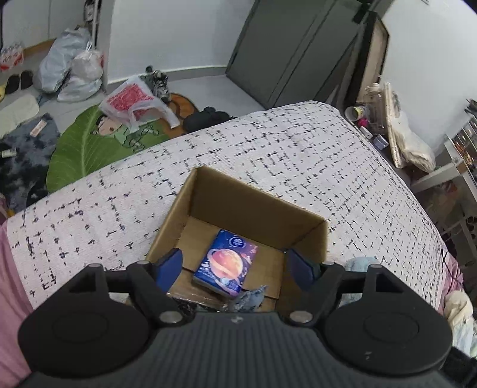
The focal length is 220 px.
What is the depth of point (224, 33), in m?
1.182
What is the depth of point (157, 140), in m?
0.920
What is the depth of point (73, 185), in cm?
24.3
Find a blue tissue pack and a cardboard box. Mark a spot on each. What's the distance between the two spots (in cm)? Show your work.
Blue tissue pack: pixel (222, 271), depth: about 23.2 cm
Cardboard box: pixel (212, 201), depth: about 25.7 cm
Difference across the image: about 7.7 cm
Depth difference = 25.7 - 23.2 = 2.5 cm
Total distance = sqrt(difference across the image^2 + depth difference^2) = sqrt(7.7^2 + 2.5^2) = 8.1 cm
